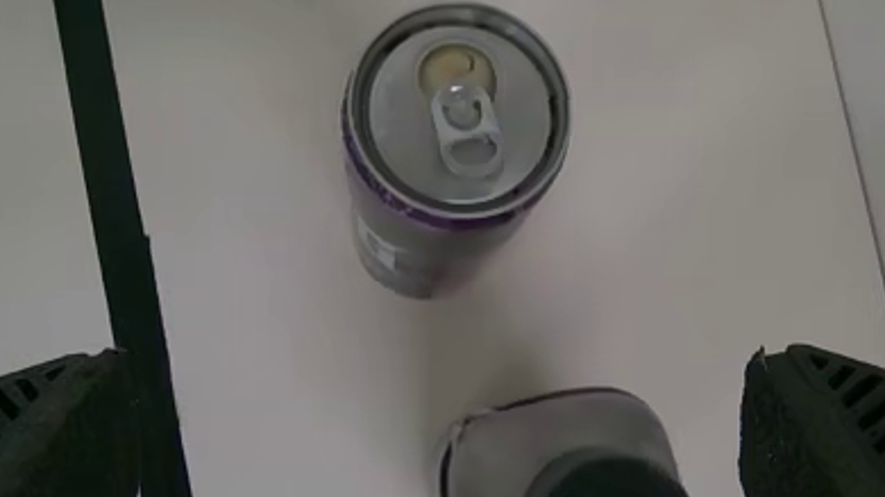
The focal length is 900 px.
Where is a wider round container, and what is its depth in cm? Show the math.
Position in the image: (452, 119)
Opposite edges: (346, 150), (563, 150)
Apparent size = 563 - 346 = 217 px
Actual size ≈ 5.3 cm
Depth = focal length × actual size / apparent size = 900 × 5.3 / 217 = 22.0 cm
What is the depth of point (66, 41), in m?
0.35
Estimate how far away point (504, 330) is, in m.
0.36
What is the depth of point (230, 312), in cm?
35.1
